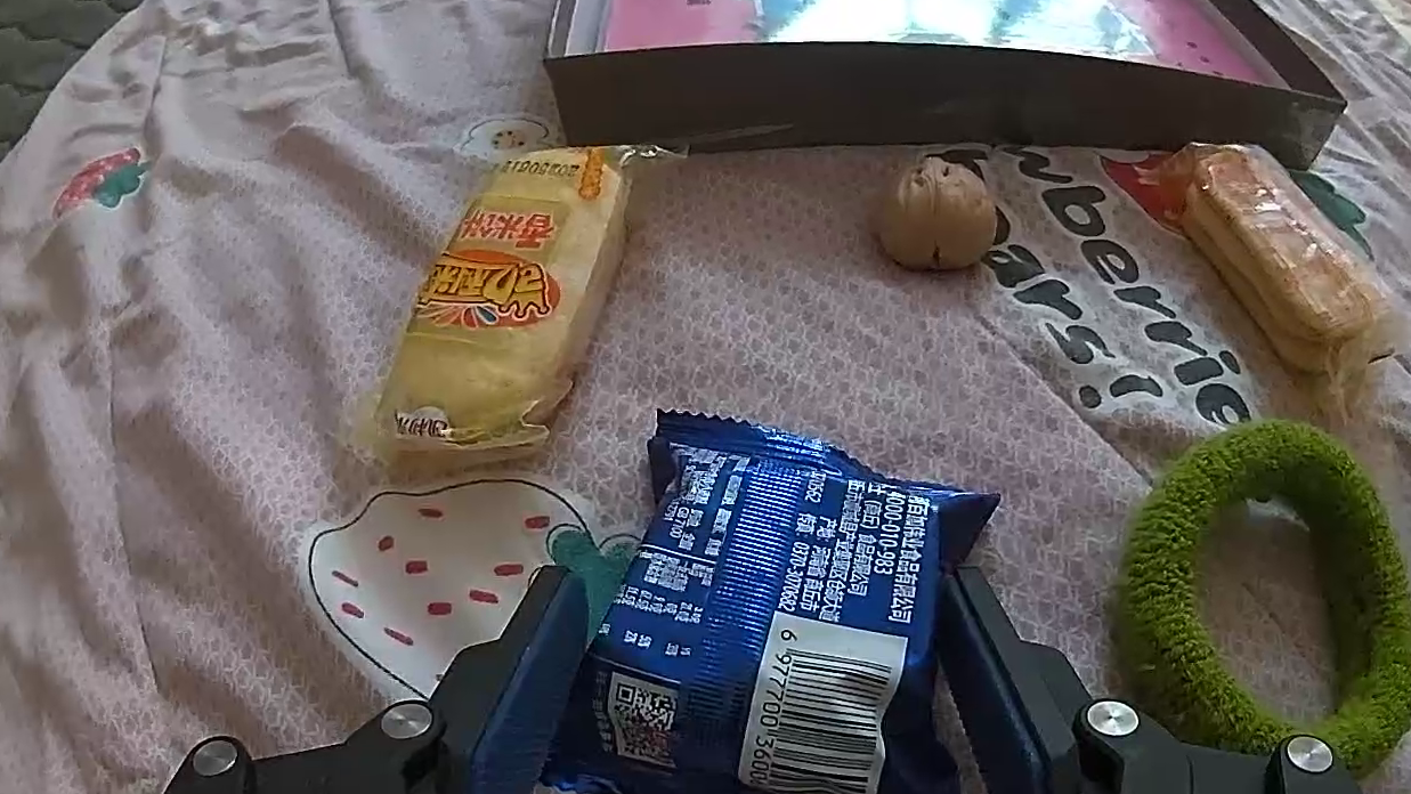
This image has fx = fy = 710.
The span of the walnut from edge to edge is 32 millimetres.
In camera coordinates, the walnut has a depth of 173 millimetres.
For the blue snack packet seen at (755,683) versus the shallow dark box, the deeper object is the shallow dark box.
